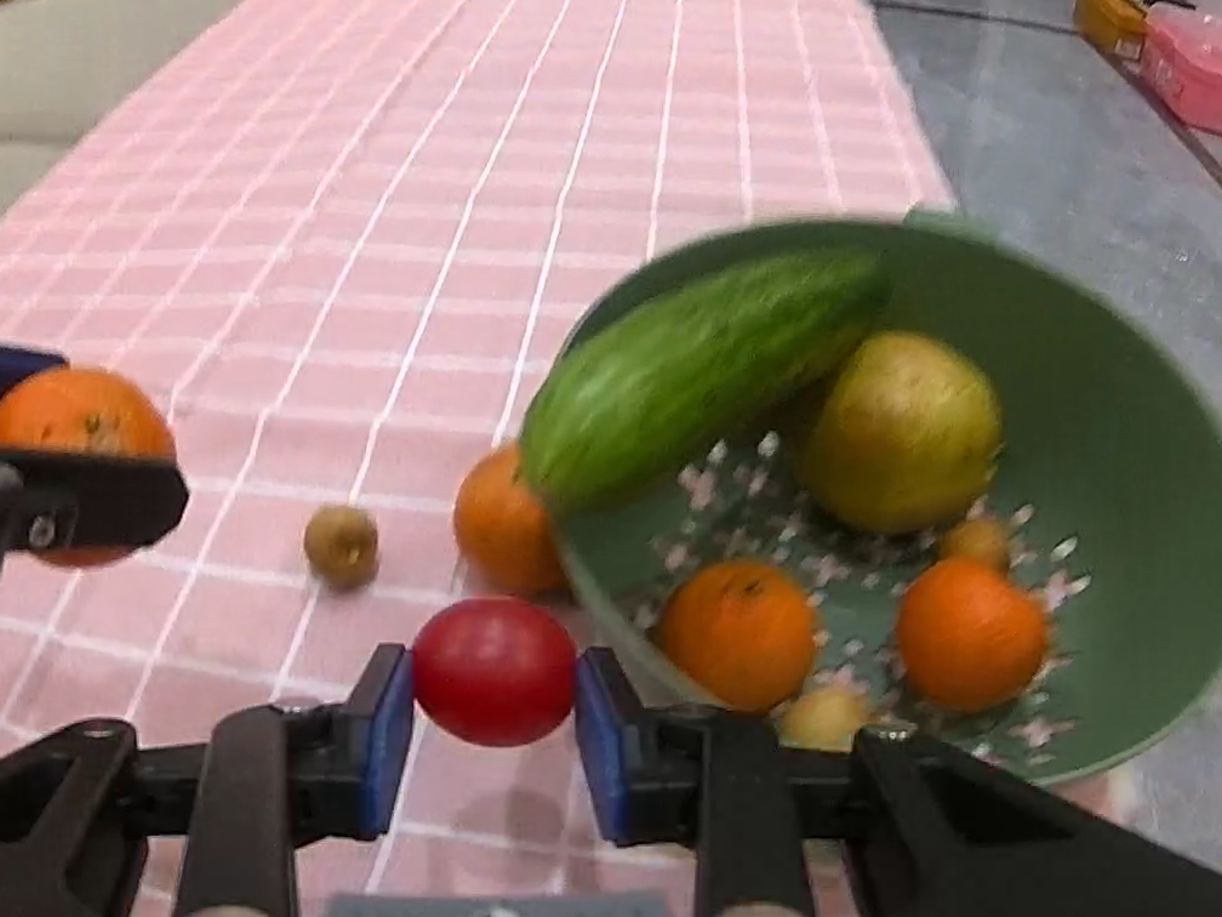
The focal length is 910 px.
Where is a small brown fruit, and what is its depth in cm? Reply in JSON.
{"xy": [340, 544], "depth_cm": 28.4}
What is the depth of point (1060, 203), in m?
1.164
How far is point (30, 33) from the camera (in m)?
0.838
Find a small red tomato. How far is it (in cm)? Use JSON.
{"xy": [494, 672], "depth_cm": 13.6}
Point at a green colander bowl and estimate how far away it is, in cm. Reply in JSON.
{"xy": [1153, 413], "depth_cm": 21.9}
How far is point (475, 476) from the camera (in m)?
0.277
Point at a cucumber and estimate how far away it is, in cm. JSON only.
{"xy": [694, 376], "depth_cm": 19.9}
